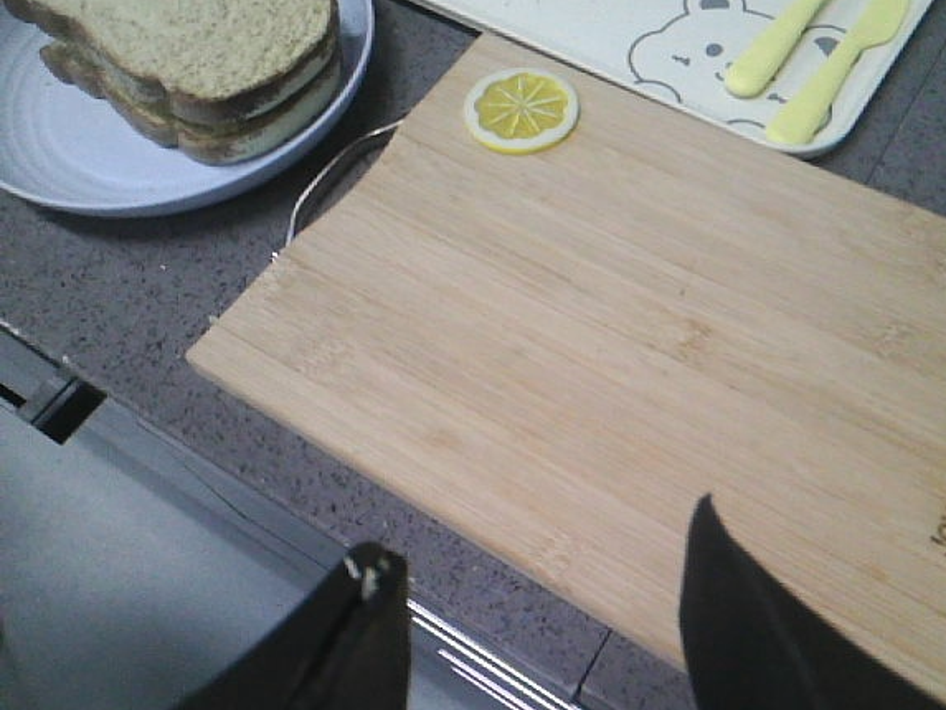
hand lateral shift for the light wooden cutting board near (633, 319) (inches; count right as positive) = 1.7
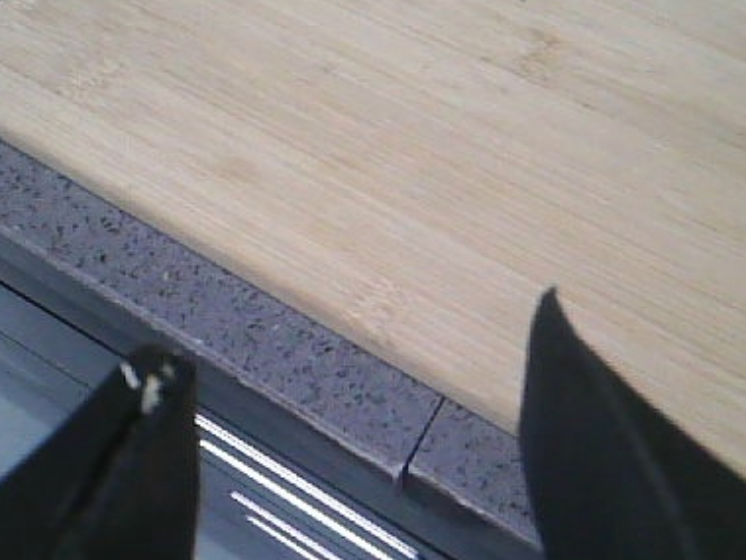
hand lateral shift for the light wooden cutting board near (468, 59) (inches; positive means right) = 1.7
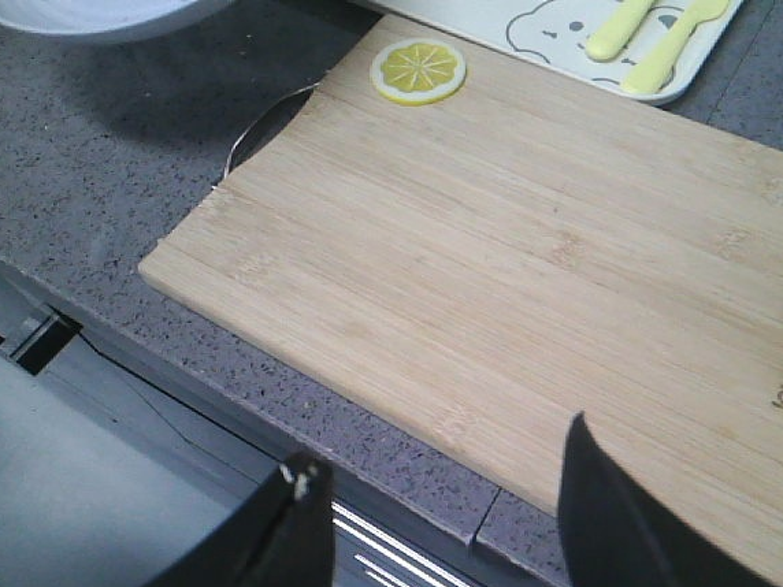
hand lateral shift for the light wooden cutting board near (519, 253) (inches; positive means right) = 1.6
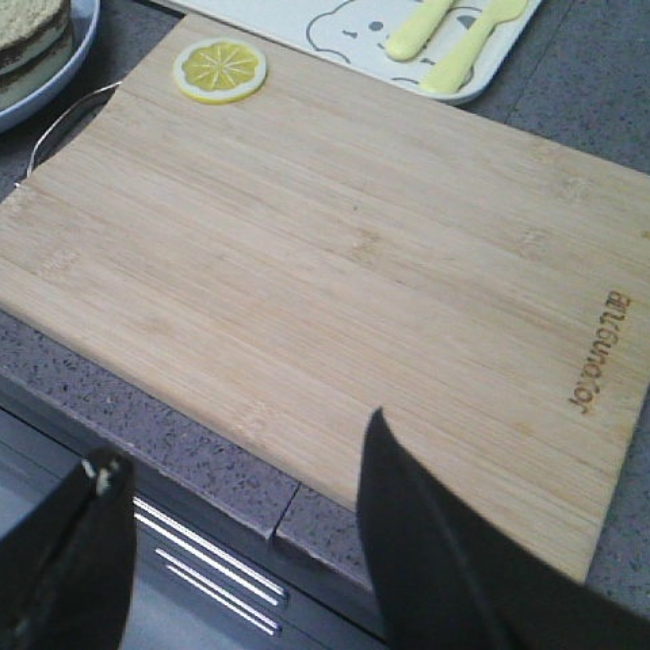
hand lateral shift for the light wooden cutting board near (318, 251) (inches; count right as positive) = 1.6
